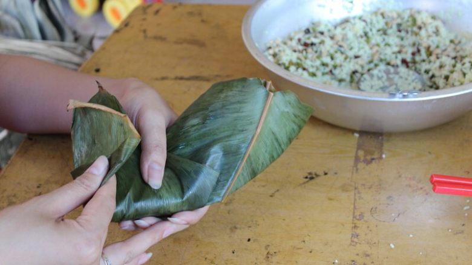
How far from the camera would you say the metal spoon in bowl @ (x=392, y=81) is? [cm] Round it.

Approximately 83 centimeters.

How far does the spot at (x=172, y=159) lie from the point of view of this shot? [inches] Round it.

Somewhere near 27 inches.

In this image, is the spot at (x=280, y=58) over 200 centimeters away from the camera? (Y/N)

N

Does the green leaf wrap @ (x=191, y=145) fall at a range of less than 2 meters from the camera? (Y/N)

Y

